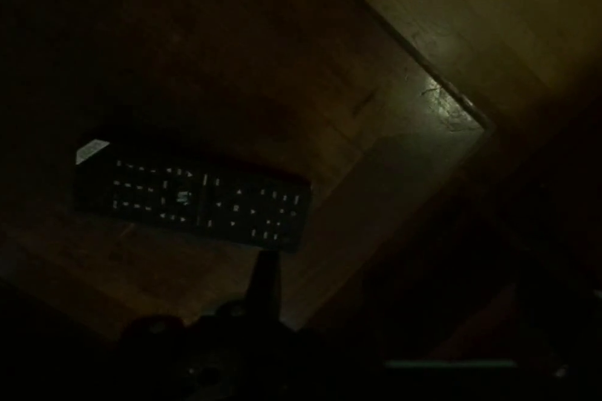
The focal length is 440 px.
<question>In this picture, how far from the camera is the remote at column 195, row 187? [mm]</question>
<answer>~307 mm</answer>
<question>Can you estimate how wide the remote at column 195, row 187 actually is? [mm]</question>
<answer>~56 mm</answer>
<question>length the remote at column 195, row 187 please
[mm]</question>
<answer>~159 mm</answer>
